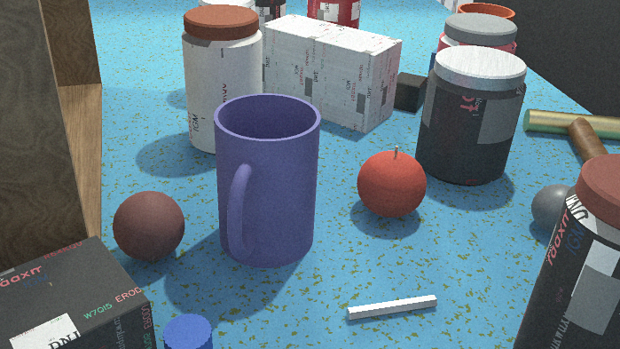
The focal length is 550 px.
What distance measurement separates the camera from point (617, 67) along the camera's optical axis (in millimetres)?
816

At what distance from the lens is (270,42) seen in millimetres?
645

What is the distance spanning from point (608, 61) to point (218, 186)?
2.259 feet

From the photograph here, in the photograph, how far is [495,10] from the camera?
0.69m

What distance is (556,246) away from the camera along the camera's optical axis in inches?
12.03

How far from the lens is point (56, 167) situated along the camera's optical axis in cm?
32.2

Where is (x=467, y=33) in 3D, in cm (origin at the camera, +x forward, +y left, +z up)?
(56.6, -16.2, 14.5)

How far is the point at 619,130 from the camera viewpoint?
61.9 cm

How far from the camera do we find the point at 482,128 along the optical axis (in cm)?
50.0

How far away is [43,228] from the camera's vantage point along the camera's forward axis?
1.119 feet

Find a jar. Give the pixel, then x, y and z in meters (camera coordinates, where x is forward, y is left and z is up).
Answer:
[218,64], at (0.507, 0.085, 0.103)

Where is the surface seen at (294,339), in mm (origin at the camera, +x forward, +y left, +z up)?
(370, 11, -111)

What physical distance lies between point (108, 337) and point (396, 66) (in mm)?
447

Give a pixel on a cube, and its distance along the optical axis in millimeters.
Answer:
(410, 91), 662 millimeters

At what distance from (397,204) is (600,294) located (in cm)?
19.5
